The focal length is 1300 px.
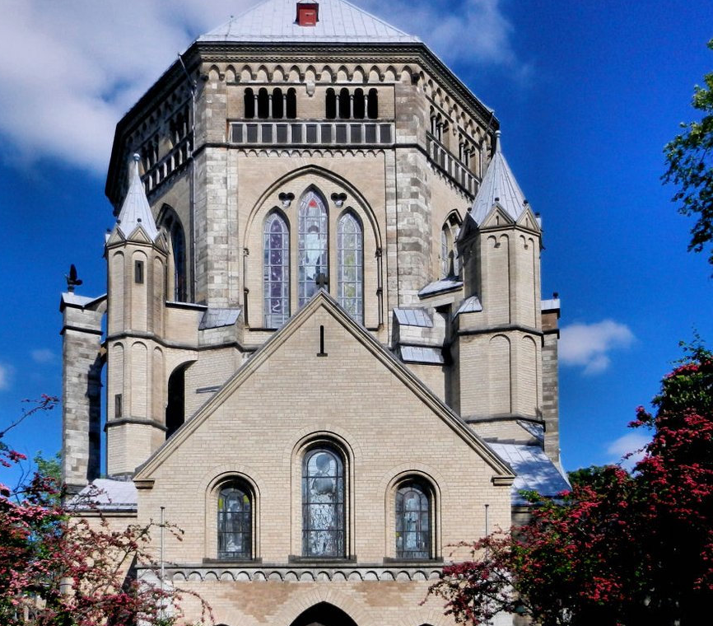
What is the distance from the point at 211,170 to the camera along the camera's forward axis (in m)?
52.5

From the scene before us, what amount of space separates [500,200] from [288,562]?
61.9 ft

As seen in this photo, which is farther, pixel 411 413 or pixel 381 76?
pixel 381 76

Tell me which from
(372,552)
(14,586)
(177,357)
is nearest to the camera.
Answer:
(14,586)

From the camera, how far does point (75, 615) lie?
25.3m

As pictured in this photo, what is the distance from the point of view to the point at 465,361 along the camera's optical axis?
47.4 metres

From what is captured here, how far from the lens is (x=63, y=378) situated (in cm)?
5240

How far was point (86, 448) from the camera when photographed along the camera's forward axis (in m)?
52.1

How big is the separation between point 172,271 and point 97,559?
2830 centimetres

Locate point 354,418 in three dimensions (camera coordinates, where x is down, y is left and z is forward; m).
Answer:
(2.91, 0.06, 35.76)

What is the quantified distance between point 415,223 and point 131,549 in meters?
26.9

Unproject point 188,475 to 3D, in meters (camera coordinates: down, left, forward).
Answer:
(4.43, 4.59, 35.34)

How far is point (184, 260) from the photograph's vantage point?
177ft

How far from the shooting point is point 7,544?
74.6 ft

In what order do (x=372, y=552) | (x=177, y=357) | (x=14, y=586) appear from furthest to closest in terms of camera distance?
1. (x=177, y=357)
2. (x=372, y=552)
3. (x=14, y=586)

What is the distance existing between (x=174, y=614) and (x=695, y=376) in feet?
47.0

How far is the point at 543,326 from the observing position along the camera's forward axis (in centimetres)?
5379

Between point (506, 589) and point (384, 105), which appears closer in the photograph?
point (506, 589)

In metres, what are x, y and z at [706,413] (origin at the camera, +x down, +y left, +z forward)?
(2.03, -7.06, 26.20)

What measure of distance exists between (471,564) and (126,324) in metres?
22.9

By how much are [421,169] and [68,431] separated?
17.8m

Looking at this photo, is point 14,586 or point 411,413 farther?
point 411,413

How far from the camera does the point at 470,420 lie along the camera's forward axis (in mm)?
46580
